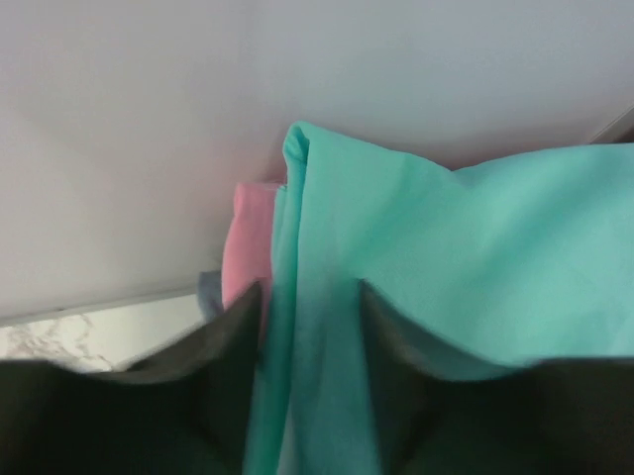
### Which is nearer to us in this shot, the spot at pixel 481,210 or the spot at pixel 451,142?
The spot at pixel 481,210

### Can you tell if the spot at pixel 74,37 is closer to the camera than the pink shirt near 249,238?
Yes

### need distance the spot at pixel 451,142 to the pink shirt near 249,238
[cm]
12.8 centimetres

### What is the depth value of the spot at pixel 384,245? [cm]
15.7 centimetres

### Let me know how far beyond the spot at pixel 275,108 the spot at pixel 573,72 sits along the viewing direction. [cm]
2.4 centimetres

